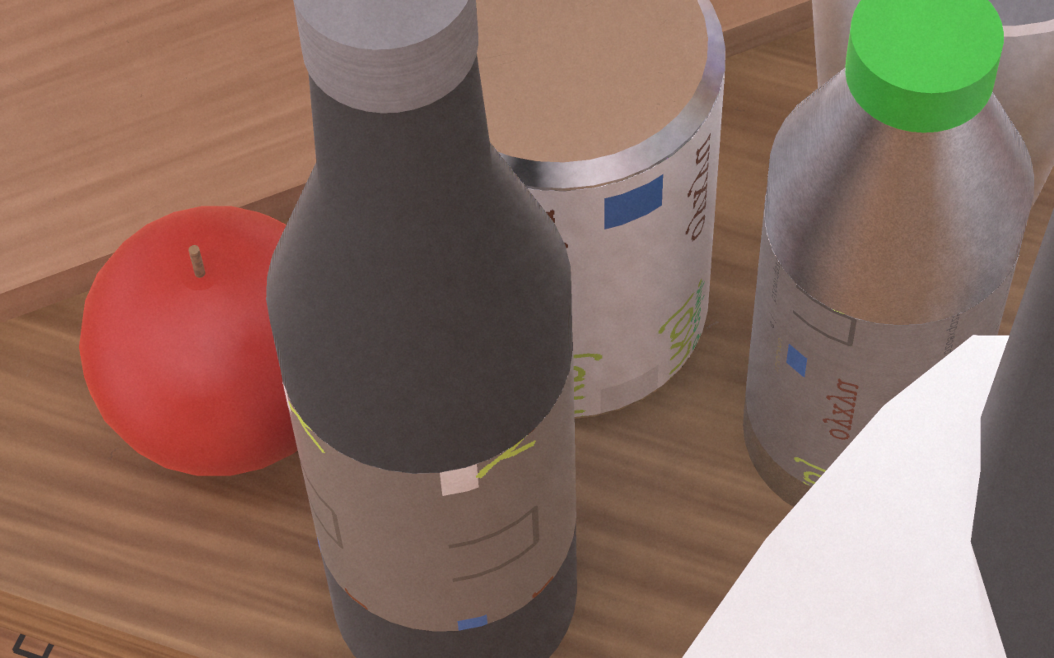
(1) Tell me whether the bottle at (426, 347) is closer to the camera than the point at (234, 90). True or false?
Solution: true
(2) Quick check: how far is the bottle at (426, 347) from the point at (580, 113)? Roughly is fine. Reply in plain English.
Solution: roughly 4 inches
(3) how far between the point at (156, 271) and the point at (580, 405)
Roughly is fine. Reply in plain English.
Solution: My estimate is 4 inches.
(4) How far is the point at (580, 113) from me, looking through this camera? Roughly is fine. Reply in plain English.
Solution: Estimated at 21 inches.
(5) depth from camera for the point at (566, 623)
Roughly is fine. Reply in plain English.
Solution: The depth is 23 inches.
(6) Give an estimate of the distance between the point at (558, 391) and the point at (234, 90). Roughly is fine. Reply in plain English.
Solution: approx 8 inches
